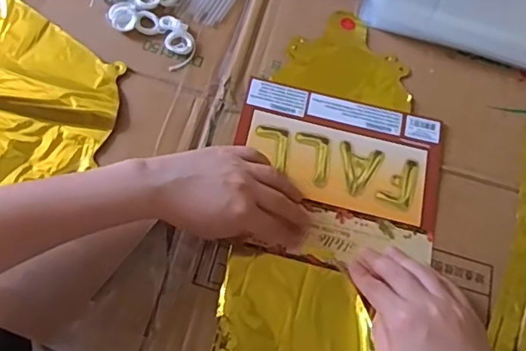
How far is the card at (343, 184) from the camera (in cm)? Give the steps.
Endpoints: (234, 141), (441, 141)
Real size ≈ 19.2 cm
Apparent size = 441 - 234 = 207 px
Focal length ≈ 520 px
Depth = focal length · real size / apparent size = 520 · 19.2 / 207 = 48.2 cm
